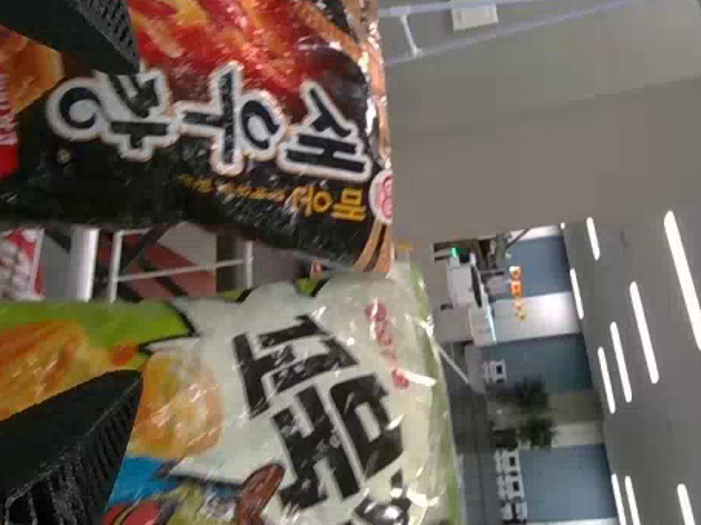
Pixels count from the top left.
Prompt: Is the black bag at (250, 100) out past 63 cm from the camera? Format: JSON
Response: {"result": false}

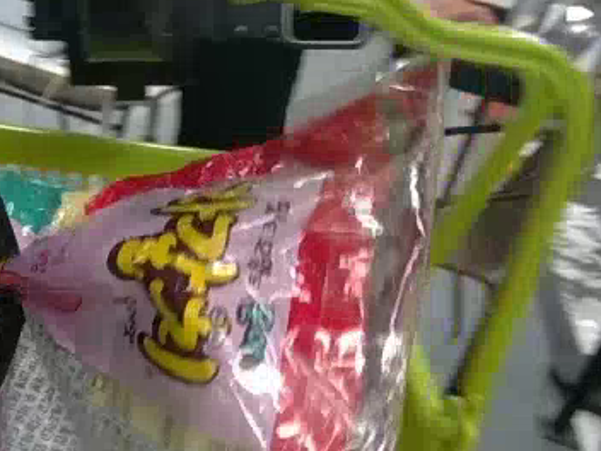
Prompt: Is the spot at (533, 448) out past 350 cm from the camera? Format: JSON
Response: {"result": false}

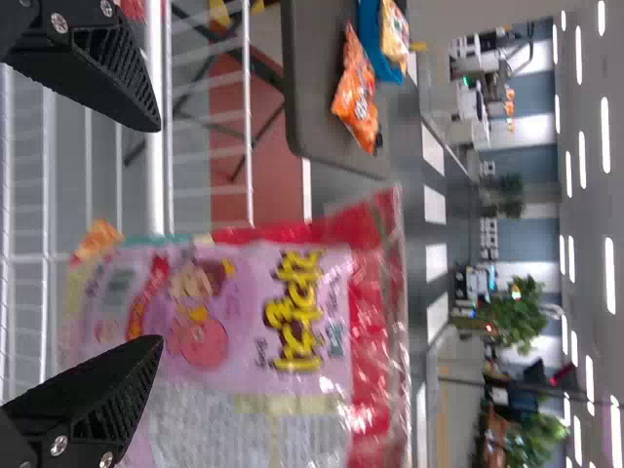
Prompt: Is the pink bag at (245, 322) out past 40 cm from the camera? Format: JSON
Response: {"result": false}

